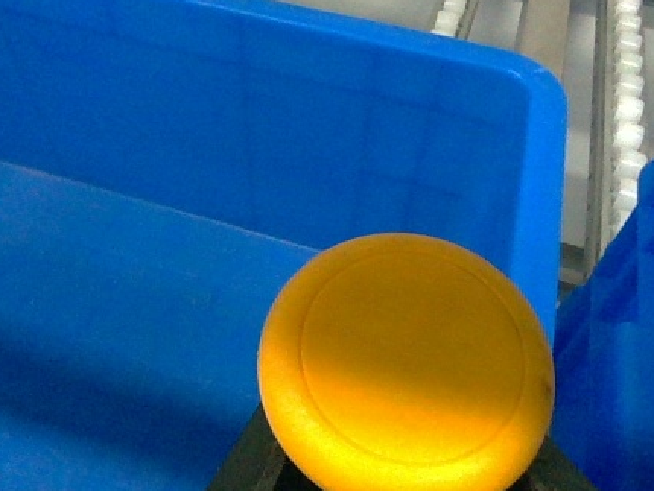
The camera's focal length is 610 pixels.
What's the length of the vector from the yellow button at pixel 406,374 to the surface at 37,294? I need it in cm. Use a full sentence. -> Going straight from the yellow button at pixel 406,374 to the surface at 37,294 covers 34.3 centimeters.
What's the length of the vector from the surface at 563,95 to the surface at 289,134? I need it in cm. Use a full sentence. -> Going straight from the surface at 563,95 to the surface at 289,134 covers 13.1 centimeters.
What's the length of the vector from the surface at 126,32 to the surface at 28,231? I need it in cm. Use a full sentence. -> Going straight from the surface at 126,32 to the surface at 28,231 covers 16.2 centimeters.
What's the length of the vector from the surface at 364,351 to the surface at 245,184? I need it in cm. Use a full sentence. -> Going straight from the surface at 364,351 to the surface at 245,184 covers 28.9 centimeters.
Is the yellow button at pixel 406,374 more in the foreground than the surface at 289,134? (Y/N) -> Y.
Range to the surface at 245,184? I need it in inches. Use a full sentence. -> The range from the camera to the surface at 245,184 is 13.9 inches.
